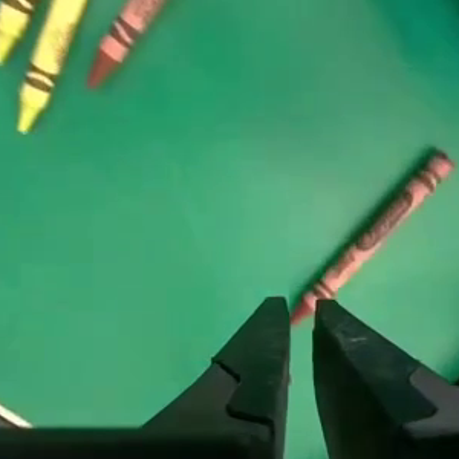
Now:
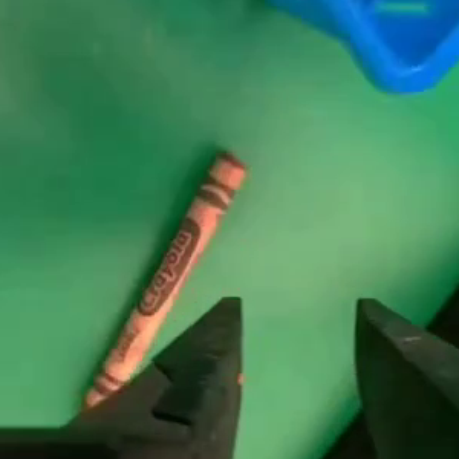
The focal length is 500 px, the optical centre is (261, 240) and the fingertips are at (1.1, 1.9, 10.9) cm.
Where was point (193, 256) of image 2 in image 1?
[402, 218]
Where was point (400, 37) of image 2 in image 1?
out of view
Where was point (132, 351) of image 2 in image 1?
[346, 272]
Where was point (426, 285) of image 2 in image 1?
out of view
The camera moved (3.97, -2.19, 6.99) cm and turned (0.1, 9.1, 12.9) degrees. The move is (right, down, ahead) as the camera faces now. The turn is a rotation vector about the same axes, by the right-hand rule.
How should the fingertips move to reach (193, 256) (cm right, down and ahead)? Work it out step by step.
In image 1: (402, 218)
Lens distortion: small
Without the rotation = (402, 218) rotated by (-0.1, -9.1, -12.9) degrees = (312, 198)
Disparity in x = 312 - 193 = 119 px
Pixels from centre = 312 - 261 = 51 px
Depth = (focal length * move right - pixels from centre * move ahead) / disparity = (500 * 3.97 - 51 * 6.99) / 119 = (1985 - 356.49) / 119 = 1628.51 / 119 = 13.7 cm
Right of the camera = (x - centre x) * depth / focal length = (193 - 261) * 13.7 / 500 = -1.9 cm
Down from the camera = (y - centre y) * depth / focal length = (256 - 240) * 13.7 / 500 = 0.4 cm
Offset = (right, down, depth) - fingertips = (-1.9, 0.4, 13.7) - (1.1, 1.9, 10.9) = (-3.0, -1.5, 2.8) cm
Between the fingers? no
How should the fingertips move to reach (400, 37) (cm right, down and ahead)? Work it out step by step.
In image 1: out of view, so can't triangulate
Depth by eye: about 9.1 cm
Right of the camera = (x - centre x) * depth / focal length = (400 - 261) * 9.1 / 500 = 2.5 cm
Down from the camera = (y - centre y) * depth / focal length = (37 - 240) * 9.1 / 500 = -3.7 cm
Offset = (right, down, depth) - fingertips = (2.5, -3.7, 9.1) - (1.1, 1.9, 10.9) = (1.4, -5.6, -1.8) cm
Between the fingers? no
